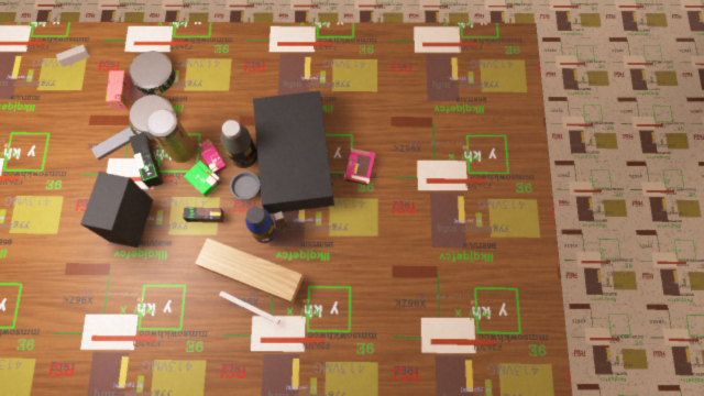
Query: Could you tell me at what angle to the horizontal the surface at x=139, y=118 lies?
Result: 0 degrees
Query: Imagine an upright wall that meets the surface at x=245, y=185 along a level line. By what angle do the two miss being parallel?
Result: 90 degrees
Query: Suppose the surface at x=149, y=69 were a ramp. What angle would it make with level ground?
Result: 0 degrees
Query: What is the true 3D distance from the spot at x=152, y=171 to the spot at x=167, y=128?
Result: 11.4 centimeters
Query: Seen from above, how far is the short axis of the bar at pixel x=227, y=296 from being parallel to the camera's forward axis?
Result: 25 degrees
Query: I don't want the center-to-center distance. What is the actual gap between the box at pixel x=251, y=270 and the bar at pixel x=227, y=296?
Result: 2.6 centimeters
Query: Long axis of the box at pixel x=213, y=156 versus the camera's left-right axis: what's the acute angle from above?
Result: 57 degrees
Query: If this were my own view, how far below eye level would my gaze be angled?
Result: 72 degrees
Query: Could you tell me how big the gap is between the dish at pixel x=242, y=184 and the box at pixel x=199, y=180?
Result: 1.9 centimeters
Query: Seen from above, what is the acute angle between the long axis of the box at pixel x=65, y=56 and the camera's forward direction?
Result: 68 degrees
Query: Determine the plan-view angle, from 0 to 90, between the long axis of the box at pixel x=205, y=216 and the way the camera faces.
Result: 86 degrees
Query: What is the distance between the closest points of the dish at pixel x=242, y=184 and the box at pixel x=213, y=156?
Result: 2.7 centimeters
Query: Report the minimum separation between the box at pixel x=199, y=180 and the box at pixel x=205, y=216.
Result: 2.8 centimeters
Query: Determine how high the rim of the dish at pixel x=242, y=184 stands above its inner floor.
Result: 1.0 centimeters
